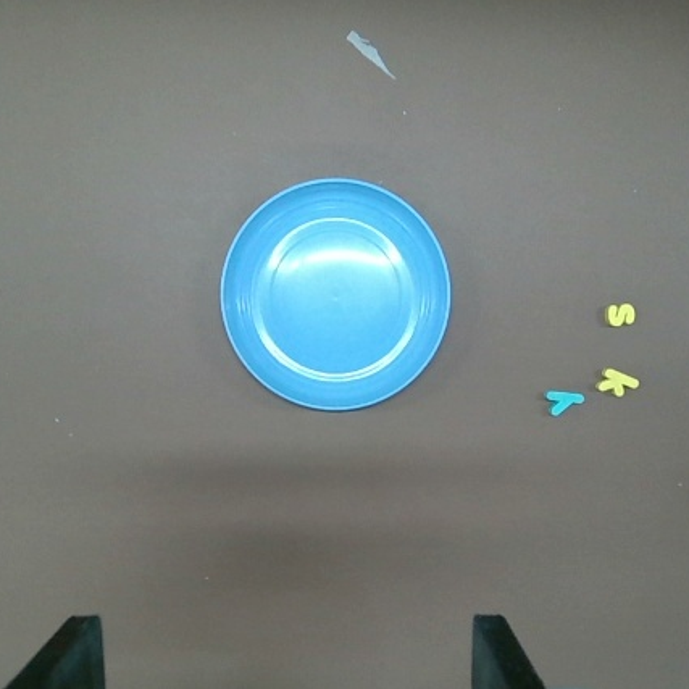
hand lateral shift for the blue plate at <336, 276> ... 1.6 centimetres to the right
fingertip plane to the blue plate at <336, 276> ... 40.1 centimetres
Up or down in image to aim the jaws at the blue plate at <336, 276> ... Up
